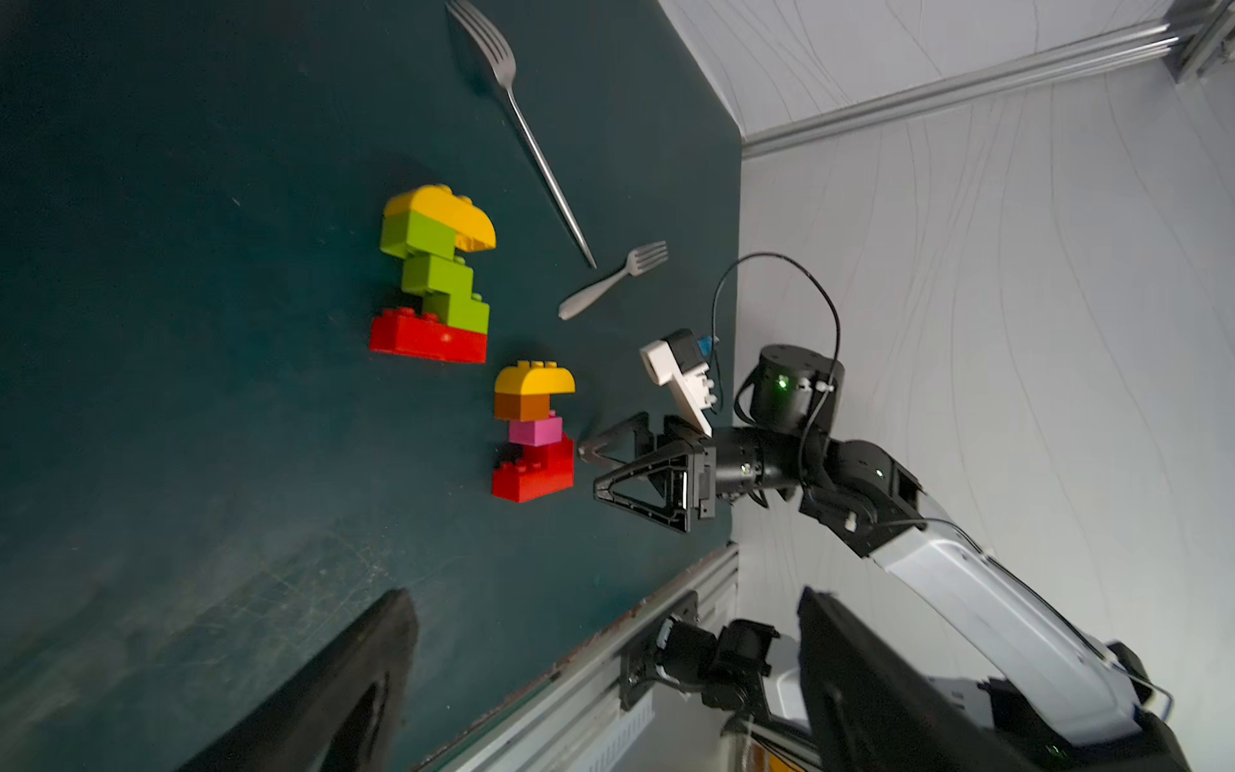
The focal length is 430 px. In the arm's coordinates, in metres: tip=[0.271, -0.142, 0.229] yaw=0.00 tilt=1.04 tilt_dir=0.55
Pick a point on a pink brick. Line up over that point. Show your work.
Pink brick: at (529, 432)
Spot straight below the gripper: (253, 479)
Offset right in the picture ≈ 0.169 m
Offset up in the picture ≈ 0.005 m
Picture right, in the arm's axes = (cos(yaw), sin(yaw)) = (cos(0.00), sin(0.00)) = (1.000, 0.000)
Picture up, in the arm's axes = (-sin(yaw), cos(yaw)) = (0.000, 1.000)
Move = offset right * picture right + offset up * picture up = 0.169 * (1.000, 0.000) + 0.005 * (0.000, 1.000) = (0.169, 0.005) m
Goal = tip + move = (0.271, -0.142) + (0.169, 0.005) = (0.440, -0.137) m
Length of the move = sqrt(0.169^2 + 0.005^2) = 0.169 m
Already lined up (within 0.02 m)? 0.169 >= 0.02, so no
